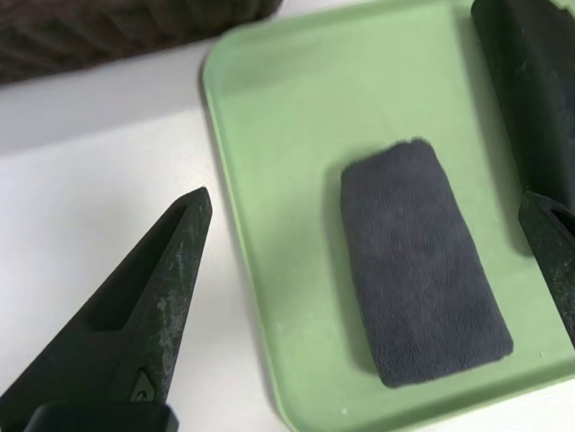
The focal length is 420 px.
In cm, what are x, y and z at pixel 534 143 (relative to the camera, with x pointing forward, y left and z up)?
(23.0, -14.6, 4.3)

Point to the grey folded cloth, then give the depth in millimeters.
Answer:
[419, 261], 208 millimeters

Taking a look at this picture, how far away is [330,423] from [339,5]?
27.7 centimetres

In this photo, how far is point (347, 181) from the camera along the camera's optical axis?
22.7 centimetres

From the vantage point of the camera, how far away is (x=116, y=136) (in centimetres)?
28.9

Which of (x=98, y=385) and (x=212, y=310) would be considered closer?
(x=98, y=385)

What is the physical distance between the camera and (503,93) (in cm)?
24.9

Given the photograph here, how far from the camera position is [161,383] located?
3.41 inches

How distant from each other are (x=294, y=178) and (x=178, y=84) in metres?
0.106

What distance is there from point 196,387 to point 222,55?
21.1 cm

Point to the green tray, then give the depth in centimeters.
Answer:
(282, 96), 28.3 centimeters

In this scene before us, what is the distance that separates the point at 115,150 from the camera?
0.941 ft

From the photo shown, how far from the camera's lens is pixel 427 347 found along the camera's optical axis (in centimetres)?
20.0

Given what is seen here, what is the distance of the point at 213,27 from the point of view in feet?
0.912

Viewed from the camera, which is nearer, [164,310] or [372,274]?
[164,310]

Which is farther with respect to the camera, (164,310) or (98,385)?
(164,310)

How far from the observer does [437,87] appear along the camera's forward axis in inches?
10.84

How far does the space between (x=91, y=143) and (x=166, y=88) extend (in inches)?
2.41

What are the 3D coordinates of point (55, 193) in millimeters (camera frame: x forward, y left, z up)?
(283, 148, 15)
